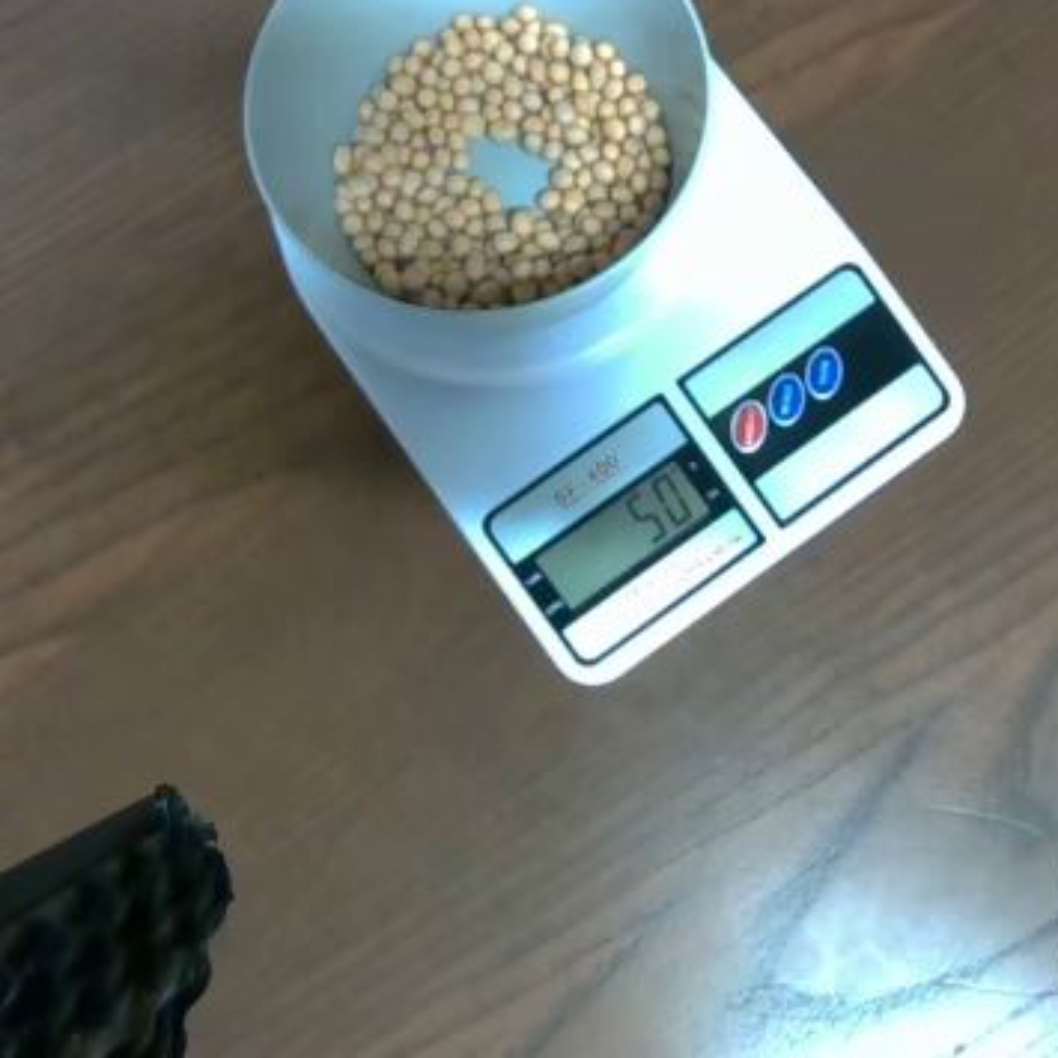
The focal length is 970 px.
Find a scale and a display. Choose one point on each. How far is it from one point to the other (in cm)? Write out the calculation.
Scale: pixel (648, 427), depth ≈ 29.5 cm
Display: pixel (660, 508), depth ≈ 29.5 cm
Difference across the image ≈ 2.5 cm
Depth difference = 29.5 - 29.5 = 0.0 cm
Distance = √(difference across the image² + depth difference²) = √(2.5² + 0.0²) = 2.5 cm
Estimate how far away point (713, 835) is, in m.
0.297
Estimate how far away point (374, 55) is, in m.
0.274
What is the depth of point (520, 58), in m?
0.281
